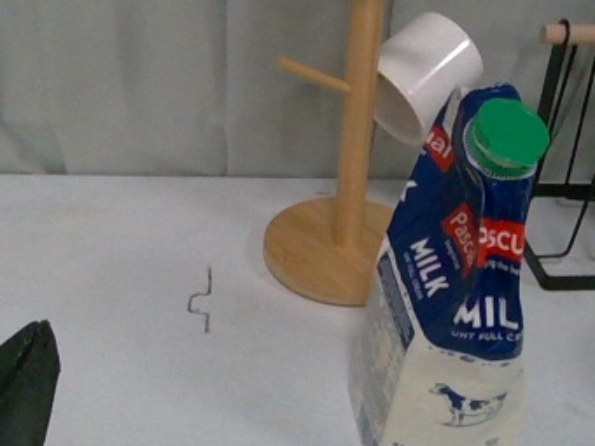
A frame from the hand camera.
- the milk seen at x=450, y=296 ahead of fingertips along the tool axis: 7 inches
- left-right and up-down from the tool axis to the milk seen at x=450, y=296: right by 3 inches; down by 5 inches
